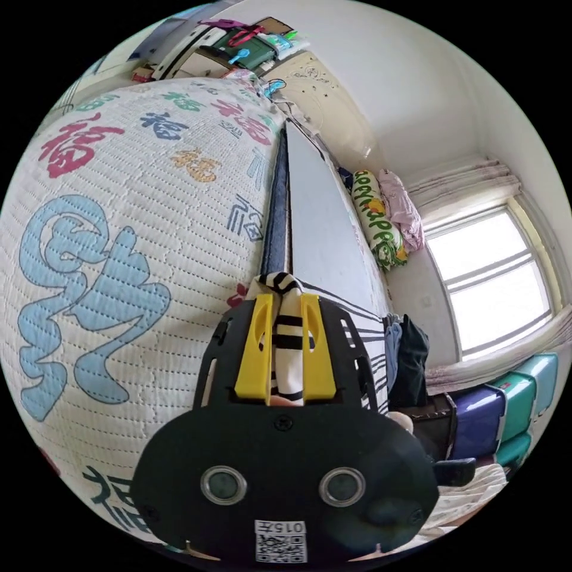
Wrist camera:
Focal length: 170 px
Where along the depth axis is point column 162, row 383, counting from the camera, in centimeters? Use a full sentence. The distance from the camera to point column 162, row 383 is 10.8 centimeters.
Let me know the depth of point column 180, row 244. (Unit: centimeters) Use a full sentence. The range from the camera to point column 180, row 244 is 15.3 centimeters.
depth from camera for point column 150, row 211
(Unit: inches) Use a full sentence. Along the camera's viewing axis, point column 150, row 211 is 5.1 inches out.
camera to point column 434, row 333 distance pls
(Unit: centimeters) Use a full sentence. From where the picture was taken, point column 434, row 333 is about 129.3 centimeters away.
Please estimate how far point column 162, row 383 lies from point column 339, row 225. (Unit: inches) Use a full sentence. The direct distance between point column 162, row 383 and point column 339, row 225 works out to 27.7 inches.
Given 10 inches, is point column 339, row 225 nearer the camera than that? no
